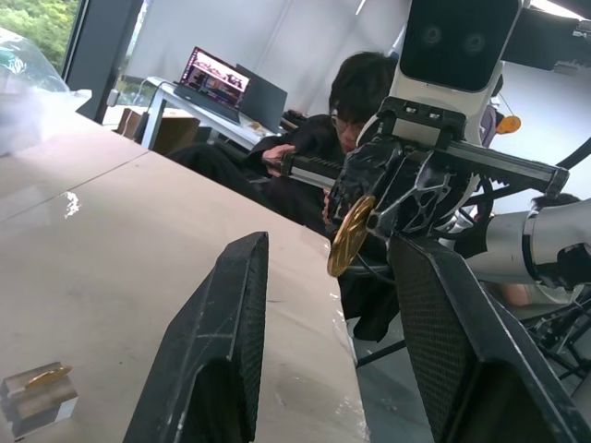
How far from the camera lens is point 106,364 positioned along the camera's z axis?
0.257 metres

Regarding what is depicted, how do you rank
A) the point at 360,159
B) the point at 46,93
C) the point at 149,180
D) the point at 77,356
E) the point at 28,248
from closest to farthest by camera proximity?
the point at 360,159, the point at 77,356, the point at 28,248, the point at 46,93, the point at 149,180

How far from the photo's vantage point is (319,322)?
1.449ft

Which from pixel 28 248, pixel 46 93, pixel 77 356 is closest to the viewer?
pixel 77 356

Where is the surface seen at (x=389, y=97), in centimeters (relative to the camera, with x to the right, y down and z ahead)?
(4.1, -5.5, 16.4)

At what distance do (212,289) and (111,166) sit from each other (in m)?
0.542

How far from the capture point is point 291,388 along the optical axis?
1.058 feet

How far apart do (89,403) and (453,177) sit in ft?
0.816

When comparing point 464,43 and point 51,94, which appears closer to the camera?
point 464,43

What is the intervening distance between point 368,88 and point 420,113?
811mm

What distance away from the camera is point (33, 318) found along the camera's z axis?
0.854 feet

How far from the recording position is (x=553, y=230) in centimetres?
26.8

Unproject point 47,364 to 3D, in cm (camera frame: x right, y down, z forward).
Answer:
(-16.4, 9.5, 23.5)

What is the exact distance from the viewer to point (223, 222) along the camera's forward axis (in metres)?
0.556

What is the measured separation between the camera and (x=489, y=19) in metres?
0.132

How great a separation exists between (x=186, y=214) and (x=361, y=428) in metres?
0.350

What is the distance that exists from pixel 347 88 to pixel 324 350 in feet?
2.316

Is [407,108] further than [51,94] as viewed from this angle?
No

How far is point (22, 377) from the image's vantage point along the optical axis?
208 millimetres

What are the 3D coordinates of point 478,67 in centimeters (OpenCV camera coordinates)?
(7.0, -5.9, 14.1)

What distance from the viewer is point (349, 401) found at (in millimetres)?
344

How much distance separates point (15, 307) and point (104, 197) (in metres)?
0.220

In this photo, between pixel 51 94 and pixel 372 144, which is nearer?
pixel 372 144
